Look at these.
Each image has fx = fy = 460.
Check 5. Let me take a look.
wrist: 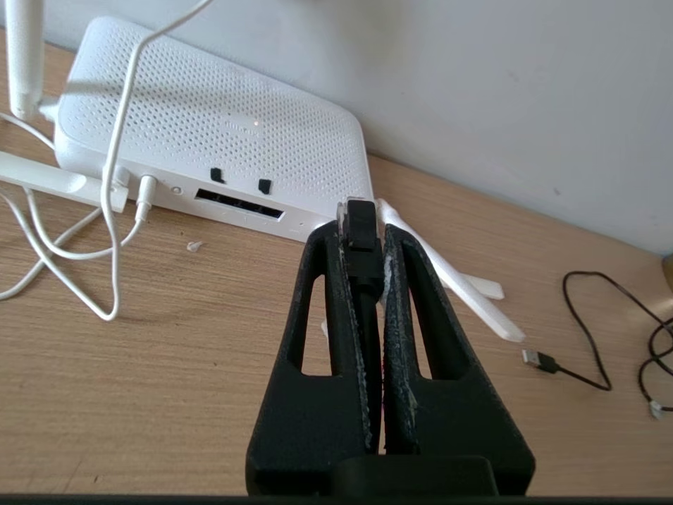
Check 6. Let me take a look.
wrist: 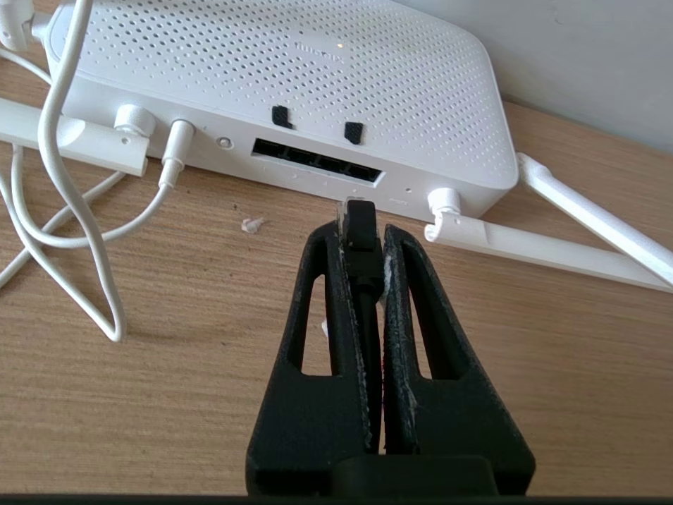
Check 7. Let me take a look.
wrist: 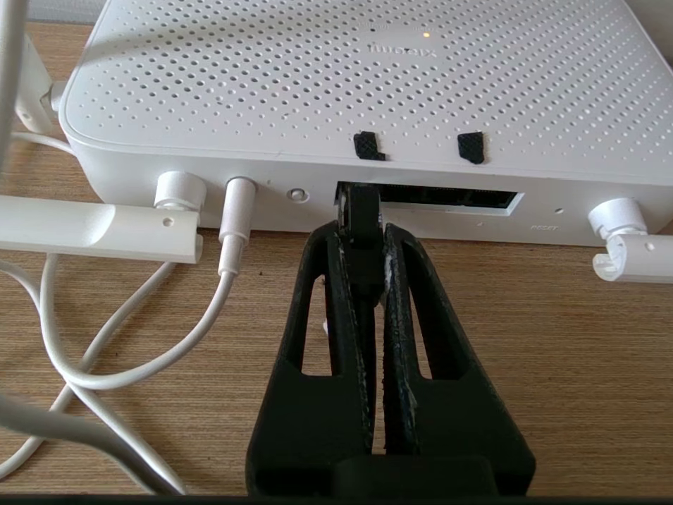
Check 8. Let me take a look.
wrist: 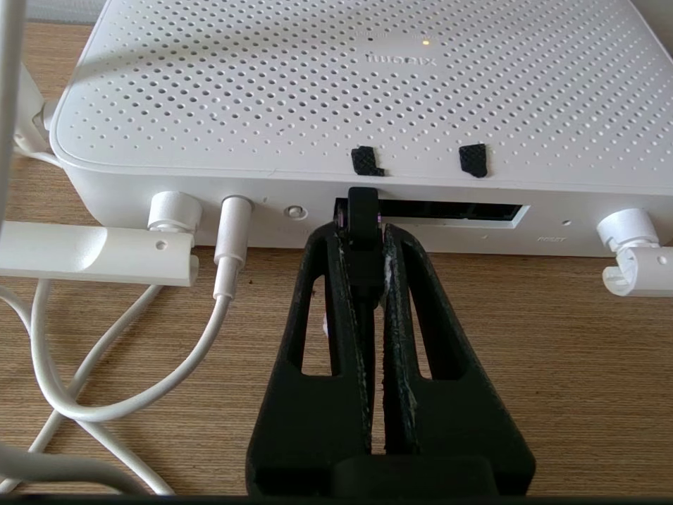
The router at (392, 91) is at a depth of 139 mm.
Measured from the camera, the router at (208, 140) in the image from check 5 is 276 mm away.
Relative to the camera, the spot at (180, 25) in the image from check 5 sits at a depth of 282 mm.
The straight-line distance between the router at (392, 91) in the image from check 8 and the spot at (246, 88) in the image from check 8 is 44 mm.
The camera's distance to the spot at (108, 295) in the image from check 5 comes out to 229 mm.
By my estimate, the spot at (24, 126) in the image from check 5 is 257 mm from the camera.
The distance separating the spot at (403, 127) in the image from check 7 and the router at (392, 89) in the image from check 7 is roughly 16 mm.
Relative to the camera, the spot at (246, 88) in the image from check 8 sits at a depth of 135 mm.
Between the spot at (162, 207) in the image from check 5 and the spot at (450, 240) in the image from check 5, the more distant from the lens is the spot at (450, 240) in the image from check 5.
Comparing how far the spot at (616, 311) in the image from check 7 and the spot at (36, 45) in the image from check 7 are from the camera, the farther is the spot at (36, 45) in the image from check 7.
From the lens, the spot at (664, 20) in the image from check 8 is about 211 mm away.
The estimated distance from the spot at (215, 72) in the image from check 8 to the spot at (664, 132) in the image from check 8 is 136 mm.
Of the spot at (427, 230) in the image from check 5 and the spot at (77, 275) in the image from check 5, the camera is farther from the spot at (427, 230) in the image from check 5.
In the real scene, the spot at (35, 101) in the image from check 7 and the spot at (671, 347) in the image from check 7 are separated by 208 mm, point to point.
